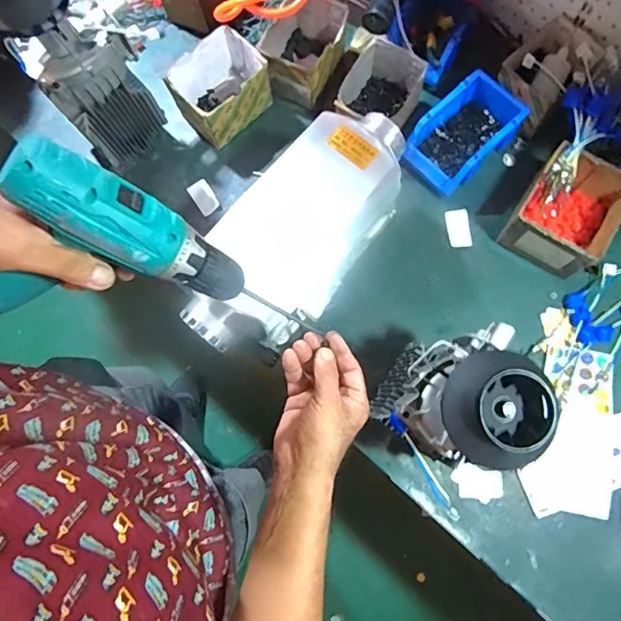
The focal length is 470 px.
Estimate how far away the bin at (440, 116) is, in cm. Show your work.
Edge pixels: (415, 174), (507, 91)
Actual span ≈ 20.7 cm
Span in the image = √((507 − 415)² + (174 − 91)²) = 124 px
Distance from the camera = focal length × actual span / span in the image = 470 × 20.7 / 124 = 78.5 cm
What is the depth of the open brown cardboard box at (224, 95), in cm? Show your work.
Edge pixels: (184, 119), (260, 53)
Actual span ≈ 17.4 cm
Span in the image = √((260 − 184)² + (119 − 53)²) = 101 px
Distance from the camera = focal length × actual span / span in the image = 470 × 17.4 / 101 = 81.0 cm
